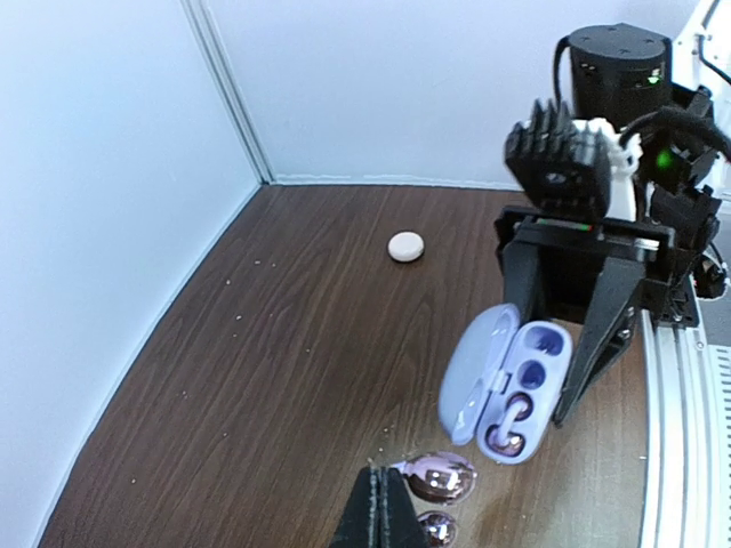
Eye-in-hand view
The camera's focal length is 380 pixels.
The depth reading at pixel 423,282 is 51 cm.
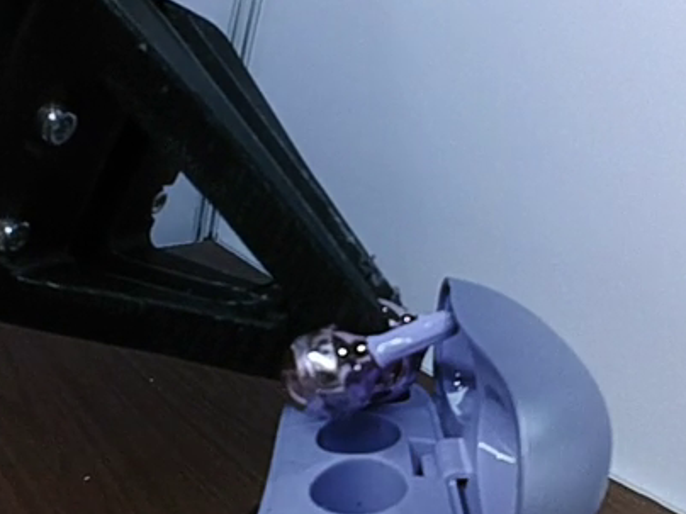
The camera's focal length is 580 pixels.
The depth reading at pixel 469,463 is 8 cm.
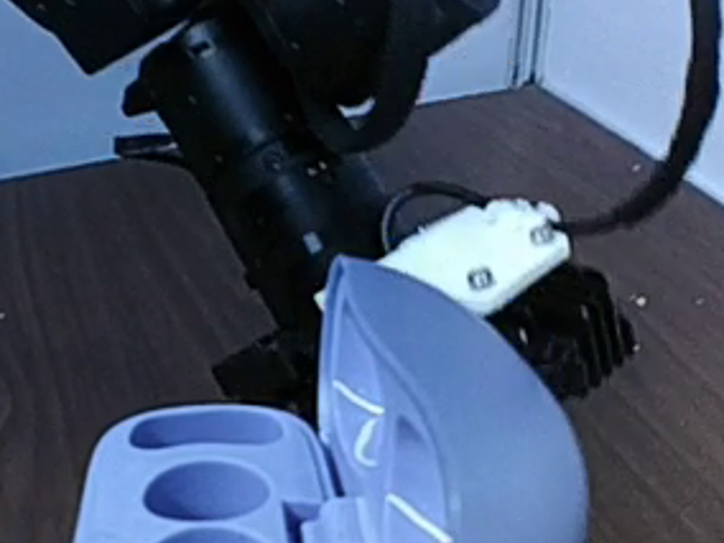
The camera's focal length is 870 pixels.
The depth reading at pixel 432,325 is 9 cm.
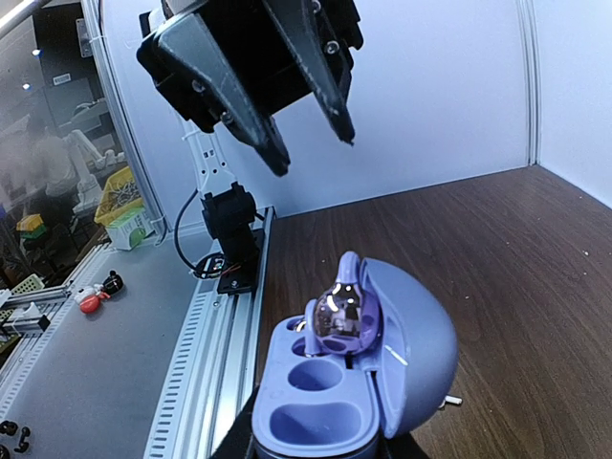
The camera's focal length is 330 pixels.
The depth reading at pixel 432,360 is 7 cm.
